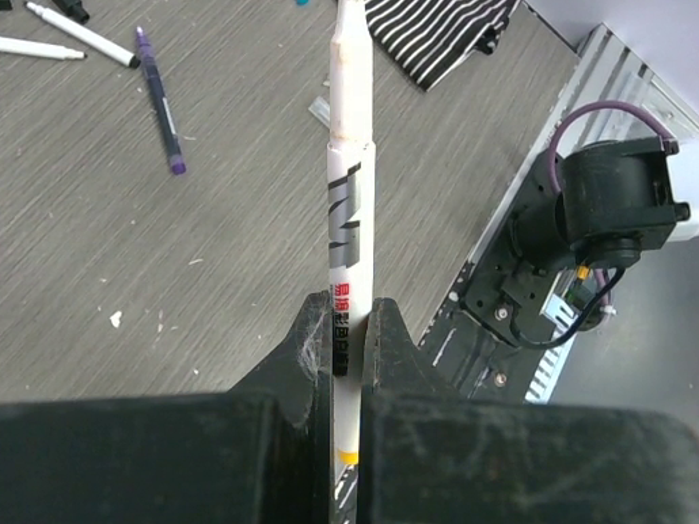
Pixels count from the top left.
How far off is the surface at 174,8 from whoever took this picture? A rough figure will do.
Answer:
42 centimeters
